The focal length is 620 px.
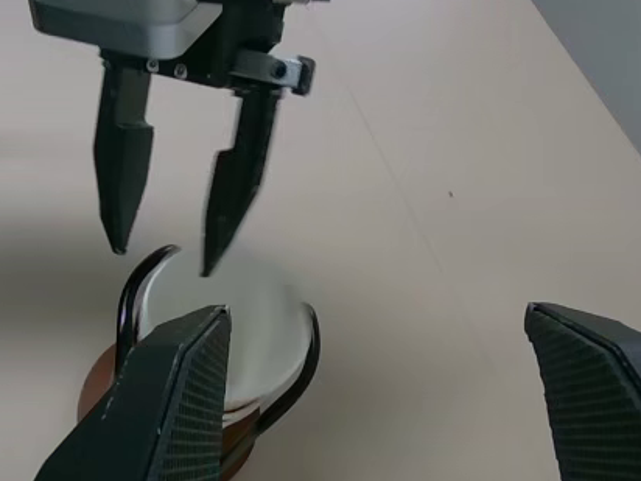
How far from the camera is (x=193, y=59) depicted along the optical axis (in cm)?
19.4

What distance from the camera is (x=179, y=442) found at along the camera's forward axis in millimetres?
69

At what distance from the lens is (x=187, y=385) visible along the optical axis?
2.92 inches

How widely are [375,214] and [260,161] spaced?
12.16 inches

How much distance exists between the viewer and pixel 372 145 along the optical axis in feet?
1.899

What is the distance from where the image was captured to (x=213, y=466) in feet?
0.273

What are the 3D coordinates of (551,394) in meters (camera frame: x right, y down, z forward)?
(0.036, 0.024, 0.095)

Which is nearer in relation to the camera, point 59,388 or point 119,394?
point 119,394

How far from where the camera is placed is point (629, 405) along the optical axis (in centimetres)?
7.1

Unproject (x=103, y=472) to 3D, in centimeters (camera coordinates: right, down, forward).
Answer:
(-2.2, 2.4, 6.1)

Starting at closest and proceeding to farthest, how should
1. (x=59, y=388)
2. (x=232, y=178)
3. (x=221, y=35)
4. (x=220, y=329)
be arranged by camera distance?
(x=220, y=329) < (x=221, y=35) < (x=232, y=178) < (x=59, y=388)

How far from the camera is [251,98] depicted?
0.708ft

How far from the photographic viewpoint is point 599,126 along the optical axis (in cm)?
78.7

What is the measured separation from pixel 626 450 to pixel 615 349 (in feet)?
0.041

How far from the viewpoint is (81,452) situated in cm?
6.4

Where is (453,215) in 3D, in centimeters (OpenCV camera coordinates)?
(12.3, -2.3, 57.5)

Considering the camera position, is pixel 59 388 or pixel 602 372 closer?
pixel 602 372

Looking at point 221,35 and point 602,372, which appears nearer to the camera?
point 602,372

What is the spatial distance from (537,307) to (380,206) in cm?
44.0

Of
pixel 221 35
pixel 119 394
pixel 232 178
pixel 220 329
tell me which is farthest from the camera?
pixel 232 178

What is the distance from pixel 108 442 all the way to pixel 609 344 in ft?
0.203

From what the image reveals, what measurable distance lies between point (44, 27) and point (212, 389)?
0.363 feet

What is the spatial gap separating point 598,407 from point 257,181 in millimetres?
176
